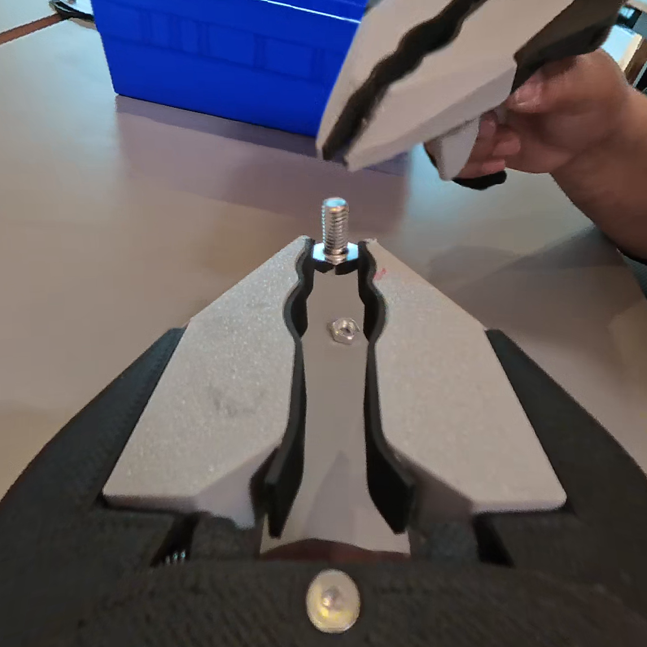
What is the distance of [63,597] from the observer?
0.190 feet

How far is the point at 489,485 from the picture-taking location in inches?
2.65

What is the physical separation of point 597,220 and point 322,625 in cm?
35.1

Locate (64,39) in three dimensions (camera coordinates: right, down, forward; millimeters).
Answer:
(-275, -306, 469)

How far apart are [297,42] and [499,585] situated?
376 mm

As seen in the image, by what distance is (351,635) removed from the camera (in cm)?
5.0

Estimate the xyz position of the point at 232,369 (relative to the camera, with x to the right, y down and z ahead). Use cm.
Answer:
(-1.7, 0.8, 8.7)

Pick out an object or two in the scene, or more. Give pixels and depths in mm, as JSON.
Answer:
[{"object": "grey table", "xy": [31, 211], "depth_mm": 272}]

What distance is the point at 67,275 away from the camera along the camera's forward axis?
0.796 ft

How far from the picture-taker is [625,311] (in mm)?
296

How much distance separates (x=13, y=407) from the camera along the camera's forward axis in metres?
0.191

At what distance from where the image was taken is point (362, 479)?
19.2 cm

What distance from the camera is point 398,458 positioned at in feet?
0.235
